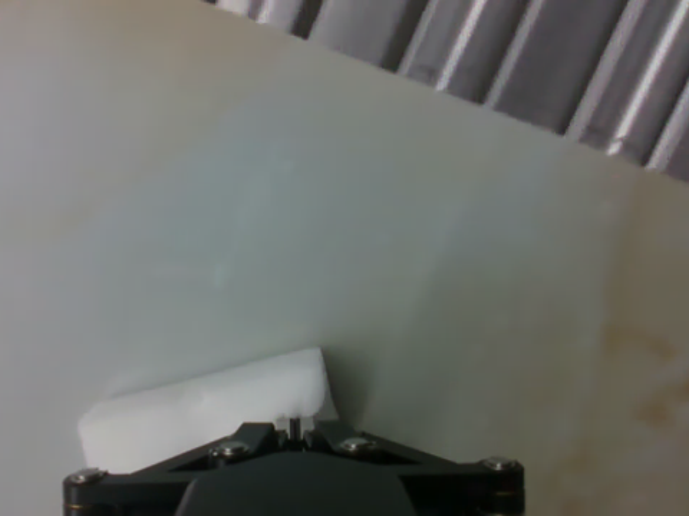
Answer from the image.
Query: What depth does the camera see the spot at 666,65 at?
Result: 28.7 cm
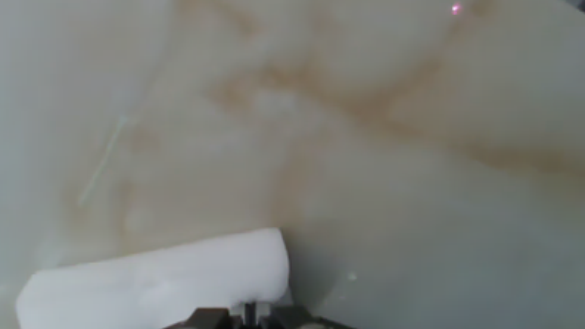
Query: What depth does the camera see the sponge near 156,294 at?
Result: 22.9 cm
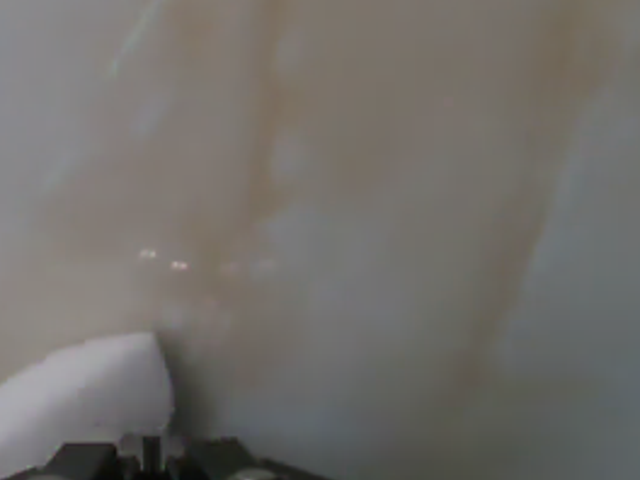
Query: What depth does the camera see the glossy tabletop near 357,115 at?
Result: 25.3 cm
